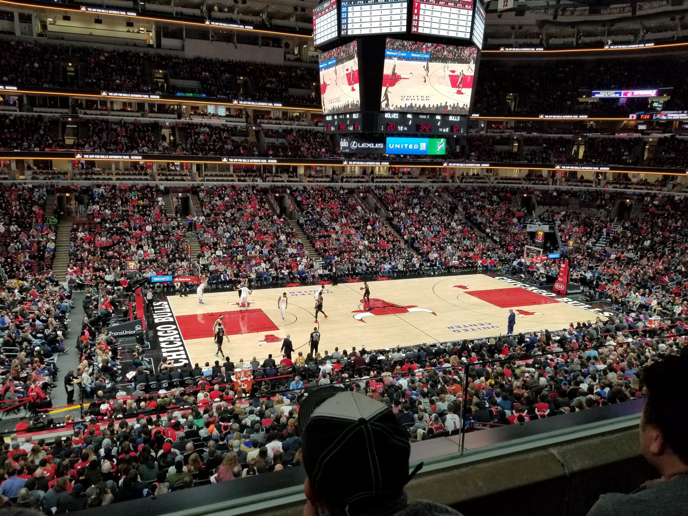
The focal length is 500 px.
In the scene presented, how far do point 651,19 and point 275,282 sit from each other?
42625 millimetres

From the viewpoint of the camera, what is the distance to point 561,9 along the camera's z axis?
4772 cm

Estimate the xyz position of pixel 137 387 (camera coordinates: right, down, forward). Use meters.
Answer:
(-5.66, 3.53, 13.75)

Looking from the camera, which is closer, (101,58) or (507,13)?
(101,58)

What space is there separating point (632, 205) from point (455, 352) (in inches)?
1479

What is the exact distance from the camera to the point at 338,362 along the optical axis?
14898 mm

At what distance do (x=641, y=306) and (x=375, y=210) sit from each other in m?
22.5

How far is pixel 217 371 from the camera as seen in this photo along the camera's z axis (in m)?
14.1

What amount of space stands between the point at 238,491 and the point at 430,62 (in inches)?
787

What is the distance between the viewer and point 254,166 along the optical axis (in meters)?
44.8

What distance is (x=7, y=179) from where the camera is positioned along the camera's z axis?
33625mm

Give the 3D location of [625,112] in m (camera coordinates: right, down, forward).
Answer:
(25.27, -13.08, 45.19)

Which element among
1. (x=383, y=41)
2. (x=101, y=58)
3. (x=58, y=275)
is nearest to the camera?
(x=383, y=41)

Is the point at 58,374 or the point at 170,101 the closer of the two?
the point at 58,374

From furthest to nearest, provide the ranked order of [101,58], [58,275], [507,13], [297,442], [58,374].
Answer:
[507,13]
[101,58]
[58,275]
[58,374]
[297,442]

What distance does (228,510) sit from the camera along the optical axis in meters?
2.25

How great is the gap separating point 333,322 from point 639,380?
2070cm

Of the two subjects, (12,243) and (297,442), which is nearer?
(297,442)

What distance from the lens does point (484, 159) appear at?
48.5m

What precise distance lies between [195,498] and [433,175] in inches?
1937

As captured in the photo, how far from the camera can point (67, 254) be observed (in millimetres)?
29500

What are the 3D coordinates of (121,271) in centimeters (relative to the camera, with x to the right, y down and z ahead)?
(-1197, 75, 2711)

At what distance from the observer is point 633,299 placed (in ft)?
82.7
